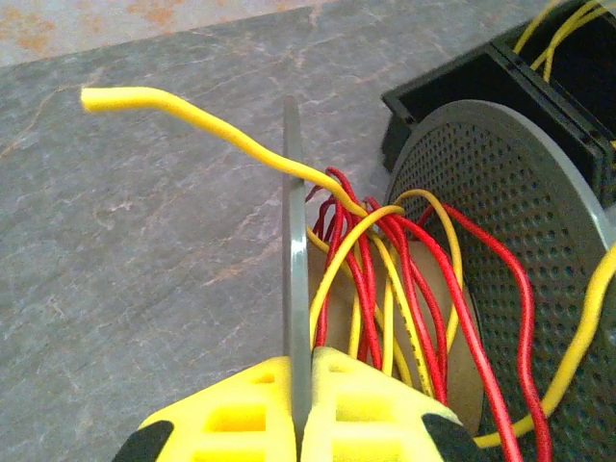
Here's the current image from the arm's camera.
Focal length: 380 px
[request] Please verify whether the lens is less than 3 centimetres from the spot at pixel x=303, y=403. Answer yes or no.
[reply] No.
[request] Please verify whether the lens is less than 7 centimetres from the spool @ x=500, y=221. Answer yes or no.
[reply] No.
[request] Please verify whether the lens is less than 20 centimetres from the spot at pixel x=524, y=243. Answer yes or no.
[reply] Yes.
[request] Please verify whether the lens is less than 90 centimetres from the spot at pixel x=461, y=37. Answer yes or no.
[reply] Yes.
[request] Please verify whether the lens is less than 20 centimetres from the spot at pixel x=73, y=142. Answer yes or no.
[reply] No.
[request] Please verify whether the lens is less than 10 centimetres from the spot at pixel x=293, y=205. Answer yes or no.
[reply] Yes.
